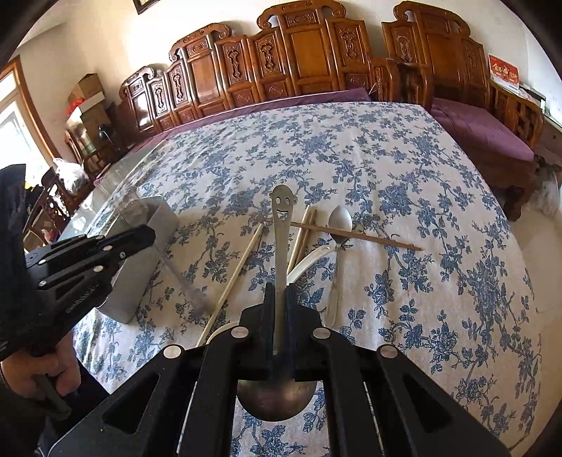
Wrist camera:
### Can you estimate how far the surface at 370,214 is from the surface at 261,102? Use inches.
49.1

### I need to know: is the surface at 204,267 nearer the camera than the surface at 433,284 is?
nope

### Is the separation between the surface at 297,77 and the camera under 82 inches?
yep

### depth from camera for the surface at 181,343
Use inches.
8.2

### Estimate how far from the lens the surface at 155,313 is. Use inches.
9.5

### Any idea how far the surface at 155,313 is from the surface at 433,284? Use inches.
13.2

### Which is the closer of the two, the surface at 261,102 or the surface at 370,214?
surface at 370,214

